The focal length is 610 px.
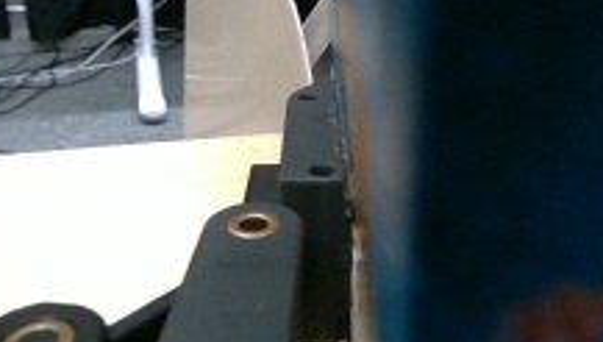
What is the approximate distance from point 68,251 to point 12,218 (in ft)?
0.132

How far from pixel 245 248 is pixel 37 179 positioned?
0.297m

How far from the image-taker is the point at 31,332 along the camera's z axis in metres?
0.064

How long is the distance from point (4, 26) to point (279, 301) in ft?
6.760

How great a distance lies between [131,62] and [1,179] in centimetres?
166.3

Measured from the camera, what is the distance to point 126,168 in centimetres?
35.5

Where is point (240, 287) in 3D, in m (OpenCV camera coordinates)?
(-0.007, 0.013, 0.069)

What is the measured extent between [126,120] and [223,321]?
164.9 cm

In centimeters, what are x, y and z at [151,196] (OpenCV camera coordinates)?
(-8.2, 1.3, 33.6)

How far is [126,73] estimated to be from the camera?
186.5cm

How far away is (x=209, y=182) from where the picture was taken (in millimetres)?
350

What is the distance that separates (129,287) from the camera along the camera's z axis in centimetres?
28.0

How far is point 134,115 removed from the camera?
5.481 ft

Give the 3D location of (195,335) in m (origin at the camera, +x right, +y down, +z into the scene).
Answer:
(-0.010, 0.016, 0.062)

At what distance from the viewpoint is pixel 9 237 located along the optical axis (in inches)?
11.83

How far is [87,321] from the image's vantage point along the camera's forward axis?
6.6cm

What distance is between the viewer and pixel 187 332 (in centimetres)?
6.2
